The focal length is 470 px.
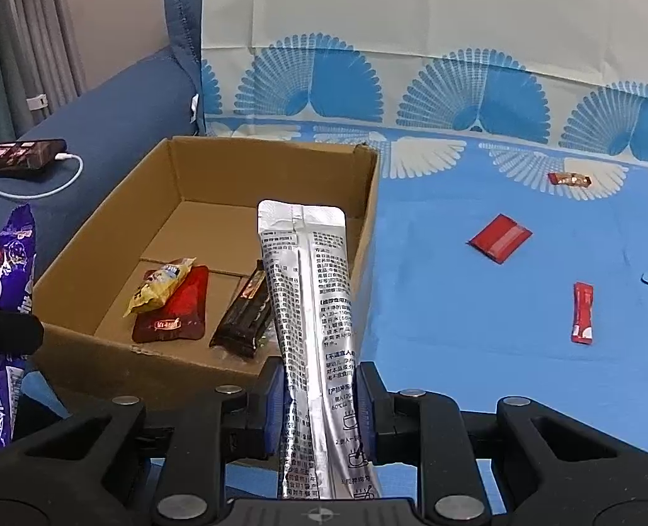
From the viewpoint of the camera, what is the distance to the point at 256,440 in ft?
0.301

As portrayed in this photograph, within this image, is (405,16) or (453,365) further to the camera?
(405,16)

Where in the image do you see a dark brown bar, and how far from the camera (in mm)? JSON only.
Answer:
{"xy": [245, 317], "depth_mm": 445}

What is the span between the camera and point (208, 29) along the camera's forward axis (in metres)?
0.766

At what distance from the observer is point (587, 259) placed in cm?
56.3

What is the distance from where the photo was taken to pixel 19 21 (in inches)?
29.68

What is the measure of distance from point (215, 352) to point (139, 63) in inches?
25.99

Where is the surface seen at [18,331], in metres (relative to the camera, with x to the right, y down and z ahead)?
(-0.132, 0.030, 0.171)

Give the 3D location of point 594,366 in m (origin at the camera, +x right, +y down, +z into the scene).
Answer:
(0.290, 0.111, 0.437)

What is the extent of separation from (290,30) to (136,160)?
1.173 feet

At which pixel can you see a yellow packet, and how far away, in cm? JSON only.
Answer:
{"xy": [160, 285], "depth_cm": 47.2}

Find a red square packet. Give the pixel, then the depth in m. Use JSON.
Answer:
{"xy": [500, 238], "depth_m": 0.598}

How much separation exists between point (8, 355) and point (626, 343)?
0.564 m

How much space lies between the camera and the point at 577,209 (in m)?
0.645

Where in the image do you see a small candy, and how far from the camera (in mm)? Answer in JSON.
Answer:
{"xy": [570, 180], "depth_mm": 698}

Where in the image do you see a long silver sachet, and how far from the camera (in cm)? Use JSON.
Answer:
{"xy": [311, 292], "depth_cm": 16.3}

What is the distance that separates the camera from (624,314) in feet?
1.596

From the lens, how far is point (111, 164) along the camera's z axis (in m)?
0.591

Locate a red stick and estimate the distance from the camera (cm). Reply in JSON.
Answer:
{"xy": [583, 312], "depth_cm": 49.5}

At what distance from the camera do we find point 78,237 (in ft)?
1.414

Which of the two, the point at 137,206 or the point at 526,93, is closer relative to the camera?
the point at 137,206

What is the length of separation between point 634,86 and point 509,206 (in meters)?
0.366
